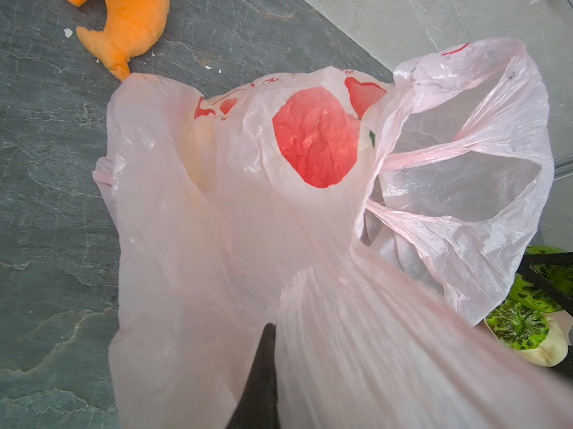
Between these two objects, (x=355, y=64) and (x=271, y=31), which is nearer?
(x=271, y=31)

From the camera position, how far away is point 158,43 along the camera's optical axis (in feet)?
0.850

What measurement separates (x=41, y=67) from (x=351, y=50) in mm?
459

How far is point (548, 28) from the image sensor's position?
428mm

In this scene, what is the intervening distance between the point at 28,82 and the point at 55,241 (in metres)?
0.131

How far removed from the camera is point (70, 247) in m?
0.175

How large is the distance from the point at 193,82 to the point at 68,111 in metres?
0.121

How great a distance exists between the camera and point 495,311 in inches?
13.04

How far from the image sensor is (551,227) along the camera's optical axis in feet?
2.180

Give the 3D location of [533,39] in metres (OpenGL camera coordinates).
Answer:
(0.459, 0.304, -0.446)

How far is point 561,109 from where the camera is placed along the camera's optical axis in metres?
0.545

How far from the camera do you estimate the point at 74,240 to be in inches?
6.98

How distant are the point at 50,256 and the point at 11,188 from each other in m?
0.054

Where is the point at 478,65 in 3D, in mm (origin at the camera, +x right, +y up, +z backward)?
(119, 86, -149)

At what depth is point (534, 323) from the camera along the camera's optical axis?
12.53 inches

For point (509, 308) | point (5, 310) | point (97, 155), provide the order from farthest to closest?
1. point (509, 308)
2. point (97, 155)
3. point (5, 310)

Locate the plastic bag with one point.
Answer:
[308,259]

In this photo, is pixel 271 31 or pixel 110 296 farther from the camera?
pixel 271 31
